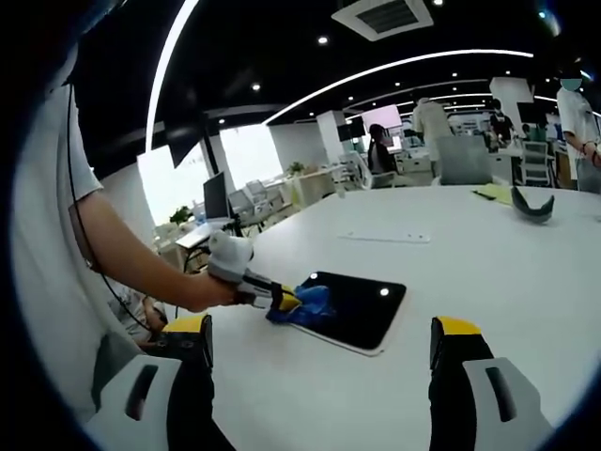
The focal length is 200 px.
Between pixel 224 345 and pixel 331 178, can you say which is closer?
pixel 224 345

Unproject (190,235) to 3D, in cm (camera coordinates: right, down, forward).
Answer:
(-68.4, 2.7, 94.5)

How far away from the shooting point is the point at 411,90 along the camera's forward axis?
4.168 metres

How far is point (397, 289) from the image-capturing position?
1.078ft

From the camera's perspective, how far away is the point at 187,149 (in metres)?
0.791

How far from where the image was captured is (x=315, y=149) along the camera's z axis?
20.225 ft

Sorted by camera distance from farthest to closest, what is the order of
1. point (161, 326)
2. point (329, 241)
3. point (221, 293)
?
point (161, 326)
point (329, 241)
point (221, 293)

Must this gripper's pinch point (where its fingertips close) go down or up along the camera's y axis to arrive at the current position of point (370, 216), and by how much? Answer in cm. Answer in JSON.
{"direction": "up", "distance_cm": 10.8}

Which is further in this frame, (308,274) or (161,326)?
(161,326)

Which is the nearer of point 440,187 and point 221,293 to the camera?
point 221,293

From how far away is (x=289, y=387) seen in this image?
20.7 cm

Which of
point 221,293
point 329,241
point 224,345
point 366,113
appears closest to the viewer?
point 221,293

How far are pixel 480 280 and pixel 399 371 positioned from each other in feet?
0.757

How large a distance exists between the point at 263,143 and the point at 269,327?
565.2 cm

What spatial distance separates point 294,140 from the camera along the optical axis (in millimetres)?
5670

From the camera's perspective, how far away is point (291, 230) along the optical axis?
84.6 centimetres

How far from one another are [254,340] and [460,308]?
1.175 ft

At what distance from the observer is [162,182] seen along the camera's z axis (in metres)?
3.281

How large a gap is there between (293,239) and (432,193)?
2.188 feet

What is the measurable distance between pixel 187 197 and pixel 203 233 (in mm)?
3715

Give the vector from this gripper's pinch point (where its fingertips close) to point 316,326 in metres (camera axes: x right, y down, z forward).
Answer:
(-0.005, 0.107, 0.179)

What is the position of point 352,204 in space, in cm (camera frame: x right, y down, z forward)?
(19.6, -13.0, 97.0)

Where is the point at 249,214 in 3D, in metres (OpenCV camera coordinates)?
(-1.109, -0.273, 3.297)

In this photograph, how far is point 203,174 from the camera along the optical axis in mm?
3937

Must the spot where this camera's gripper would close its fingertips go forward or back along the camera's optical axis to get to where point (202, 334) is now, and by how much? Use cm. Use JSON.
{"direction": "back", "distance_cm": 4.9}

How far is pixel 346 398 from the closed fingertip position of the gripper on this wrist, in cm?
15.9

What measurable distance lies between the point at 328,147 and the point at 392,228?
19.164 ft
